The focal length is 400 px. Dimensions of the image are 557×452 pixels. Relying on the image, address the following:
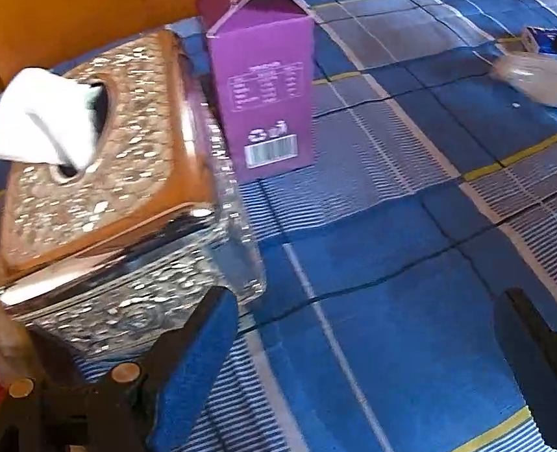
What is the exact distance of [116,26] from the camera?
0.467 metres

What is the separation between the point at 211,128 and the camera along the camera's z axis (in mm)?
210

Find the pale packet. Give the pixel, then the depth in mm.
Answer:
(544, 73), 295 mm

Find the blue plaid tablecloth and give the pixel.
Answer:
(400, 312)

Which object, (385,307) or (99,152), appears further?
(385,307)

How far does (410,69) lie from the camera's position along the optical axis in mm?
354

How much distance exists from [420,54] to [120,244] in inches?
14.04

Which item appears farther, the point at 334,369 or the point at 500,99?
the point at 500,99

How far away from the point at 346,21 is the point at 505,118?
22.8 centimetres

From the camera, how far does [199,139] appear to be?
17.4 centimetres

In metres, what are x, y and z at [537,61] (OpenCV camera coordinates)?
(0.244, -0.157, 0.300)

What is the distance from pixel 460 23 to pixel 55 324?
500 mm

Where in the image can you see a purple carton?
(263, 67)

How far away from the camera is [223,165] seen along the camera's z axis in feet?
0.680

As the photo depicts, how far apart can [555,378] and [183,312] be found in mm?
159

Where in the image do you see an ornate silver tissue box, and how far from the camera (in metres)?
(108, 178), 0.159 metres

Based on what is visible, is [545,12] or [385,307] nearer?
[385,307]

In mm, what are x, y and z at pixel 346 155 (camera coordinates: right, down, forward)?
(51, -53, 292)

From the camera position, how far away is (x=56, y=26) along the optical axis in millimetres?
432

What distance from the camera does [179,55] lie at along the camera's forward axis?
0.219 m

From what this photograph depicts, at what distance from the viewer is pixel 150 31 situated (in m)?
0.479
